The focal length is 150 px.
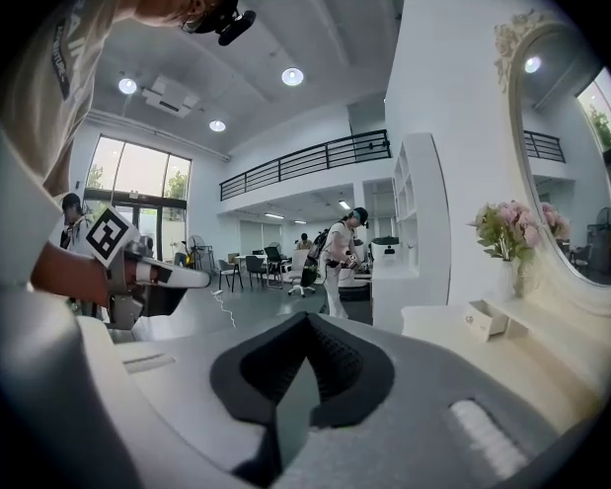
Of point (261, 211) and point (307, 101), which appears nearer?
point (307, 101)

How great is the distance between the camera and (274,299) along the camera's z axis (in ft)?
8.392

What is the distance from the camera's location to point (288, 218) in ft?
17.316

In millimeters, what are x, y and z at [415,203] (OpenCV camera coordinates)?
(773, -289, 888)

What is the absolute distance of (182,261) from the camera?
353.0cm

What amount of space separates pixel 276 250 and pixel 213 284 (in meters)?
1.920

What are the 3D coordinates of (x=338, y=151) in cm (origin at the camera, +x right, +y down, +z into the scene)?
(75.6, -216.3, 308.9)

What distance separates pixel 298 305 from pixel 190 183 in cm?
482.7

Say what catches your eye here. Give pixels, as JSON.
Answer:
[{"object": "drawer", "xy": [483, 316]}]

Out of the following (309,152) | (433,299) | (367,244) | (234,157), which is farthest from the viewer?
(234,157)

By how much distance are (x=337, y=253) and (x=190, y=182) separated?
16.469 feet

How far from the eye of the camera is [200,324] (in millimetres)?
1591

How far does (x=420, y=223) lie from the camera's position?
0.877 meters

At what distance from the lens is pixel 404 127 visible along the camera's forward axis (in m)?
1.327

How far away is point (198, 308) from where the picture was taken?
2043mm

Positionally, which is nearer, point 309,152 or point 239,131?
point 309,152

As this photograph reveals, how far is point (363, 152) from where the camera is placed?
2878 mm

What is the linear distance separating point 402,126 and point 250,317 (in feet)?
10.662
